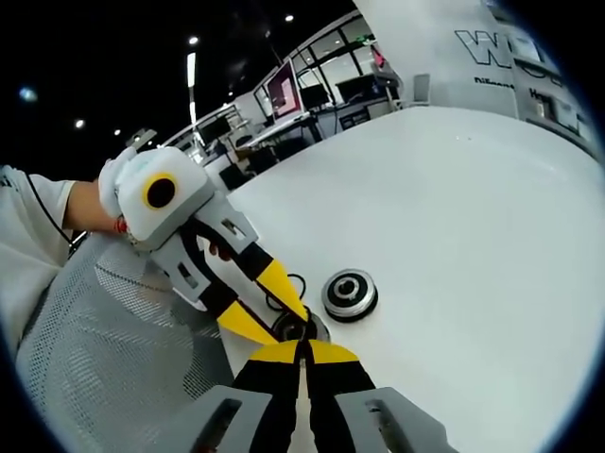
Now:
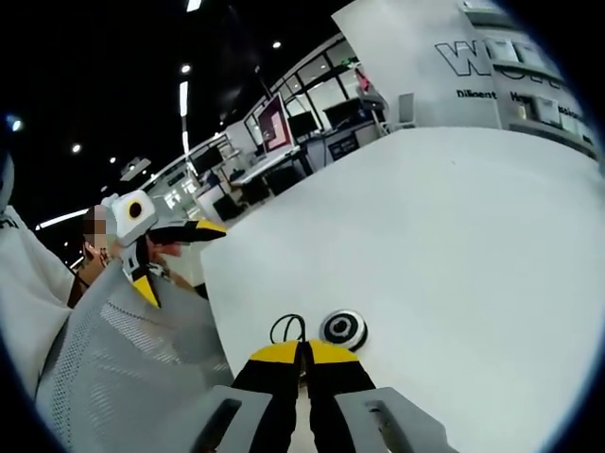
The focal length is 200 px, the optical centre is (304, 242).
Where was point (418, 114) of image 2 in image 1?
[433, 95]
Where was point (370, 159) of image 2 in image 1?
[381, 130]
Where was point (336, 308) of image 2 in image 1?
[342, 268]
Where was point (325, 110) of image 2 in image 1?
[338, 85]
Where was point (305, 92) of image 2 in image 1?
[318, 66]
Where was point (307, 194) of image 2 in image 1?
[316, 159]
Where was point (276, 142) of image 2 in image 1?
[285, 109]
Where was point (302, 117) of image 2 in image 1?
[314, 89]
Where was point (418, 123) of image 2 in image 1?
[432, 103]
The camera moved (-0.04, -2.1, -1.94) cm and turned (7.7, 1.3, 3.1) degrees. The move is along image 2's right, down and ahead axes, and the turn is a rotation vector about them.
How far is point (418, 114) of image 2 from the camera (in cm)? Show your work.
Same point in image 1: (433, 95)
Lens distortion: too large to triangulate
Estimated depth: about 149.8 cm
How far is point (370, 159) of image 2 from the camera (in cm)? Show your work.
Same point in image 1: (381, 130)
Lens distortion: too large to triangulate
Estimated depth: about 61.6 cm
